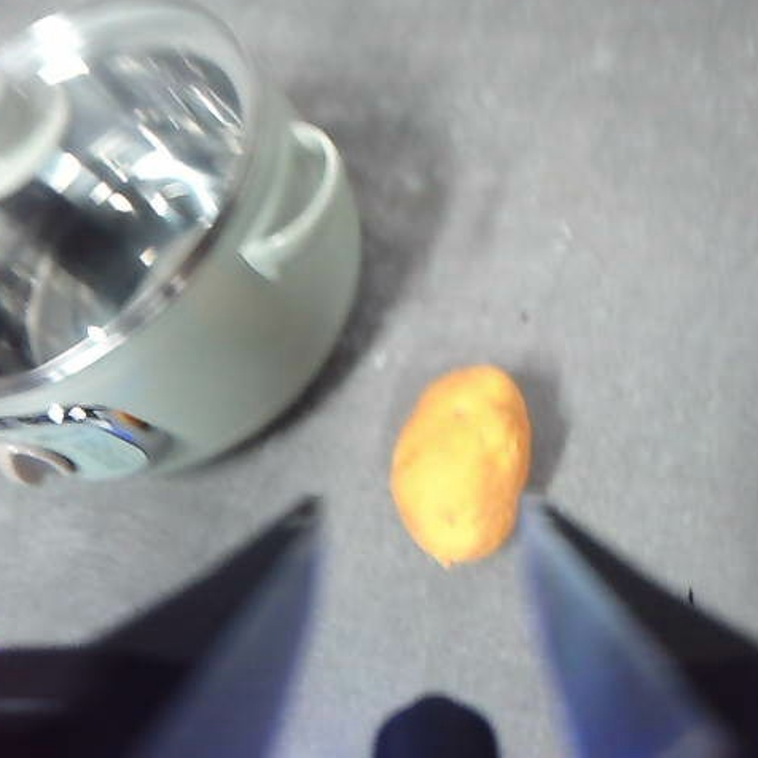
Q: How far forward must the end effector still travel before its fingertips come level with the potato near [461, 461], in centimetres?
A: 16.8cm from the fingertips.
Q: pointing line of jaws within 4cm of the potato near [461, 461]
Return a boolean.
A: False
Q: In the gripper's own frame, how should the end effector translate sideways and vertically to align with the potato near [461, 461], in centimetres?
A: Move the gripper 1.6cm to the right and 8.0cm down.
